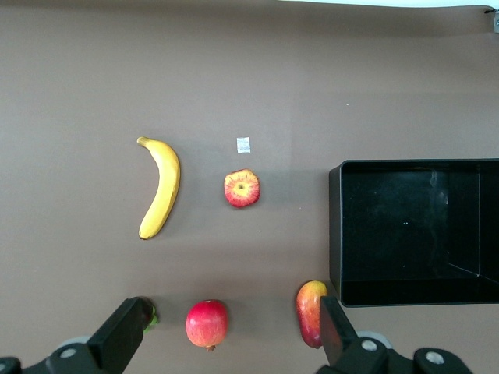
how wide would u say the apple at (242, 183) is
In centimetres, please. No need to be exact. About 6 cm.
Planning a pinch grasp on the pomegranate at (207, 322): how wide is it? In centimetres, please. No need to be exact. 8 cm
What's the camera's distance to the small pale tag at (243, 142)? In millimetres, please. Around 581 mm.
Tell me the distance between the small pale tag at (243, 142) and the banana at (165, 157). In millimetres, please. Approximately 148 mm.
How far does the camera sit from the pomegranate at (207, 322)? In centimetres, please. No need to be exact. 52 cm, roughly.
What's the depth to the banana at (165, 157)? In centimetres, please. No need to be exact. 55 cm or so.
